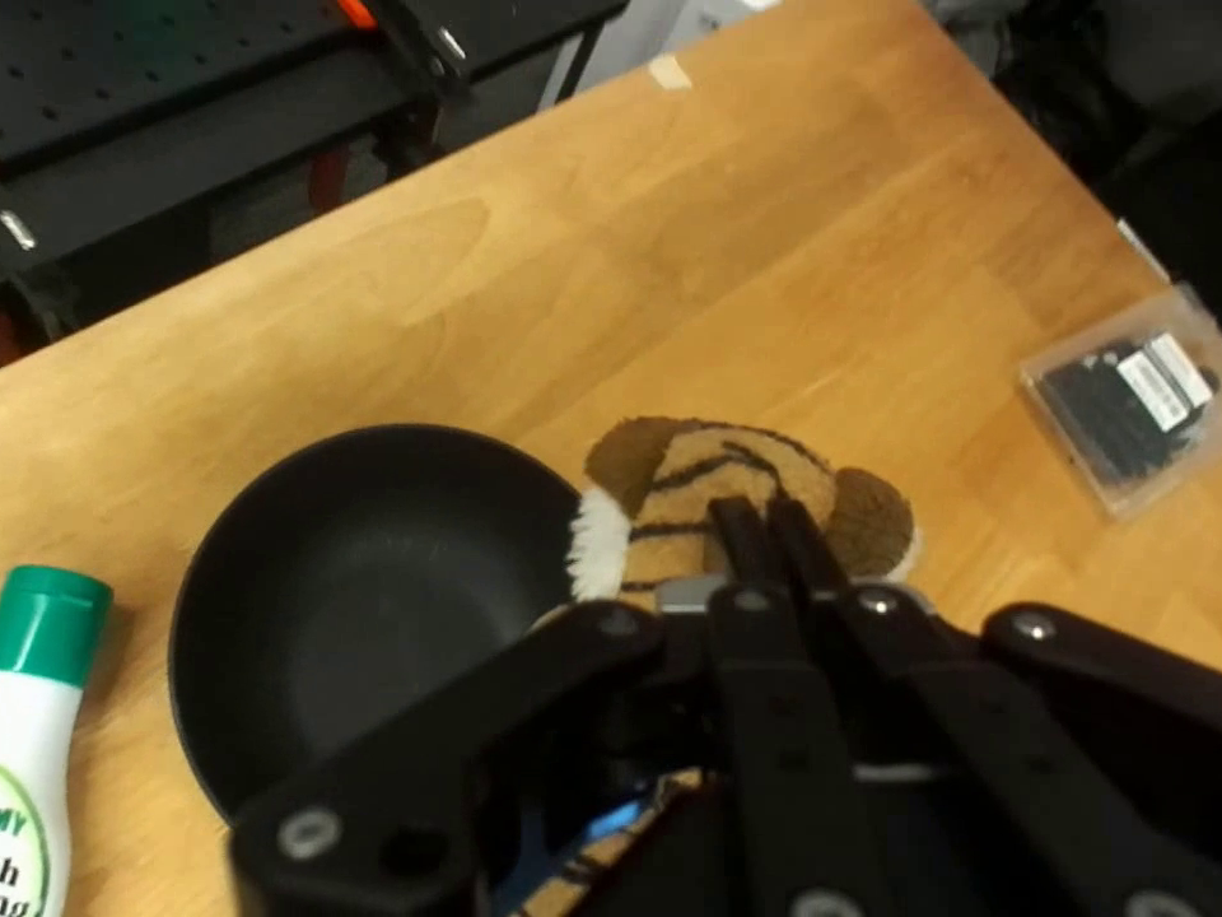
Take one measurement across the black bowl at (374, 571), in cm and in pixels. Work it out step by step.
True size ≈ 15.7 cm
Opposite edges: (171, 694), (538, 462)
Apparent size = √((538 - 171)² + (694 - 462)²) = 434 px
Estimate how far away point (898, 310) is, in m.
0.574
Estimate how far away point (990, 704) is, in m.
0.097
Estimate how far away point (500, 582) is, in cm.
40.5
